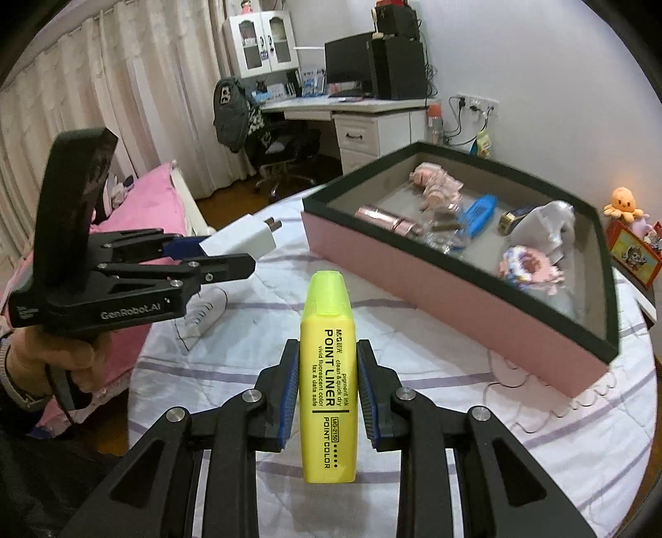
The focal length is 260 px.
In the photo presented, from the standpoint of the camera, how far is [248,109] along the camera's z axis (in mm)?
1427

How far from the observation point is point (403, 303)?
0.19m

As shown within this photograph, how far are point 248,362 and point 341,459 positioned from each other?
10.8 centimetres

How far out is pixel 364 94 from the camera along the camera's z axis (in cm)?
116.9

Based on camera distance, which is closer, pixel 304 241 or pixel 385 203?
pixel 304 241

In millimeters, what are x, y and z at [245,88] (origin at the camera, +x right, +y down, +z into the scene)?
(-575, -1397, 1365)

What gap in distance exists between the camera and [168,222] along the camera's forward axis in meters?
0.71

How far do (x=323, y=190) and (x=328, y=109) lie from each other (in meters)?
1.22

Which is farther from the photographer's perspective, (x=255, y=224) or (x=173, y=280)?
(x=255, y=224)

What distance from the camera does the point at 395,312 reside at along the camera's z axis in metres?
0.19

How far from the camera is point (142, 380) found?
0.17 metres

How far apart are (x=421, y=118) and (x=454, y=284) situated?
53.16 inches

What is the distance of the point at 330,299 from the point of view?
0.12 meters

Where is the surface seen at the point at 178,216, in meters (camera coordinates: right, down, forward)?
(-0.490, -0.225, 0.725)

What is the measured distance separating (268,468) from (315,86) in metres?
2.39

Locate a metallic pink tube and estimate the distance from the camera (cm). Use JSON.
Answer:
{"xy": [385, 217], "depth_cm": 19.2}

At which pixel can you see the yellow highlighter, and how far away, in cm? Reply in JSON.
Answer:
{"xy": [329, 373], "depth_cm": 9.8}

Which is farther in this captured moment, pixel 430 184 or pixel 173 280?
pixel 430 184

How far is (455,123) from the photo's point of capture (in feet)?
3.52
